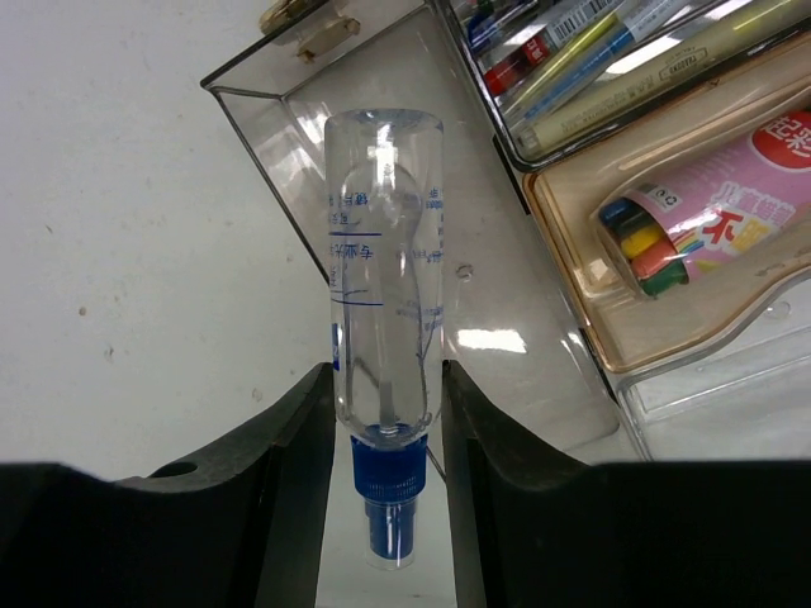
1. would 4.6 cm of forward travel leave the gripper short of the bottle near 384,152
No.
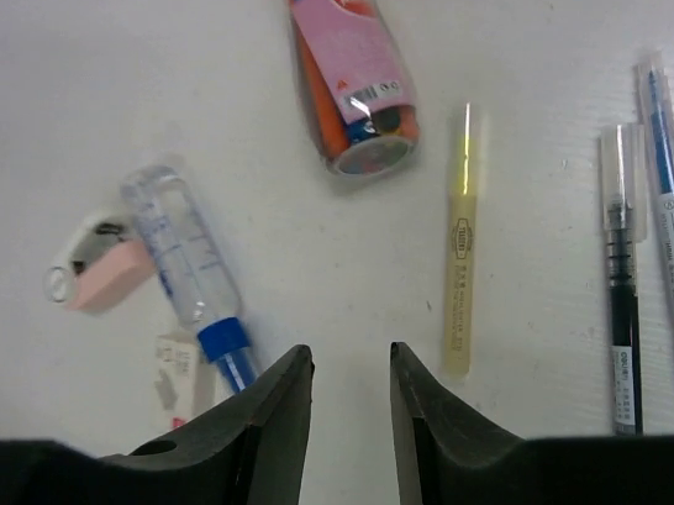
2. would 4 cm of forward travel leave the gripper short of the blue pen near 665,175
Yes.
